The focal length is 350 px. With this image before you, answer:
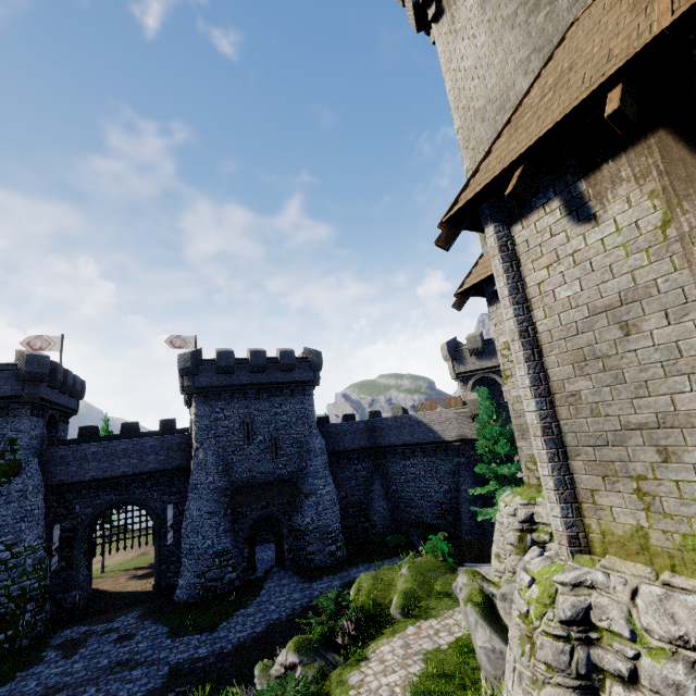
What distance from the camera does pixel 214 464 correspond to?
26.1 meters

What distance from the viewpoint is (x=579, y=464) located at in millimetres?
4895

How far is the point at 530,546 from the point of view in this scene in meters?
8.12

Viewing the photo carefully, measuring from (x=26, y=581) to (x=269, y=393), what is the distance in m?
18.1

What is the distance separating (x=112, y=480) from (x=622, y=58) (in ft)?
108

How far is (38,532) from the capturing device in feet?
71.5

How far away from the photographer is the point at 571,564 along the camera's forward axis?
4.70 m

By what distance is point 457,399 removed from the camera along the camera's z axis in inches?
1297

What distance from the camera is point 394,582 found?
54.1 ft

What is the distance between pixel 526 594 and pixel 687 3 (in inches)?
274

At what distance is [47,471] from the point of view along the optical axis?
24.5m

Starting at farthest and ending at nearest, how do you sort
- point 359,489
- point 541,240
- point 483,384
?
point 483,384
point 359,489
point 541,240

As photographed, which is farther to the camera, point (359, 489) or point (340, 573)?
point (359, 489)

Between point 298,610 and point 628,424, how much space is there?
870 inches

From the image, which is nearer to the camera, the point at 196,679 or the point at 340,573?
the point at 196,679

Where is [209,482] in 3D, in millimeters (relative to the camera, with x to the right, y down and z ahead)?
(-10154, 9835, 25484)

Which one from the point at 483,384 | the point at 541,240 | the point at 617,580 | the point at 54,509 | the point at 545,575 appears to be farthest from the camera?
the point at 483,384

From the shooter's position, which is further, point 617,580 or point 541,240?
point 541,240

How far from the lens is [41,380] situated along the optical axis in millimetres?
23312

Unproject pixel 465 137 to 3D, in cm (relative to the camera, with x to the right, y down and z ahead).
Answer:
(368, -656, 1085)

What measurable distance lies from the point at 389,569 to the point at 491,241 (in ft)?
57.3

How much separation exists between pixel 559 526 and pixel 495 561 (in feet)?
15.5

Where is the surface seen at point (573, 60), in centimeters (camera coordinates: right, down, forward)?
(350, -446, 539)
